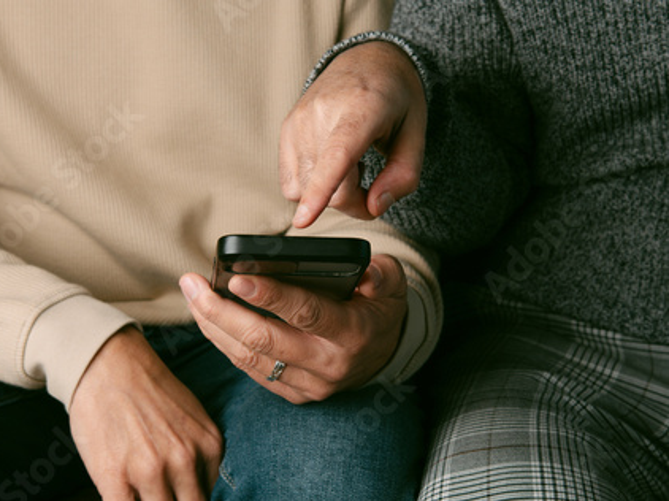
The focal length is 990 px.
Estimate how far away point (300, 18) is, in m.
0.66
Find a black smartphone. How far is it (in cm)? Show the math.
Position in the image: (292, 262)
Edge pixels: (214, 259), (368, 263)
Span in pixels = sqrt((368 - 214)^2 + (263 - 259)^2) = 154 px
Real span: about 7.6 cm
Depth = focal length * real span / span in pixels = 990 * 7.6 / 154 = 48.9 cm
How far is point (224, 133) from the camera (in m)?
0.67
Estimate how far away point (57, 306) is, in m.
0.58
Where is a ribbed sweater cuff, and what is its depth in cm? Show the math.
Position in the image: (368, 40)
Edge pixels: (322, 56), (422, 61)
Span in pixels = sqrt((422 - 322)^2 + (61 - 56)^2) = 100 px
Real span: about 5.9 cm
Depth = focal length * real span / span in pixels = 990 * 5.9 / 100 = 58.4 cm
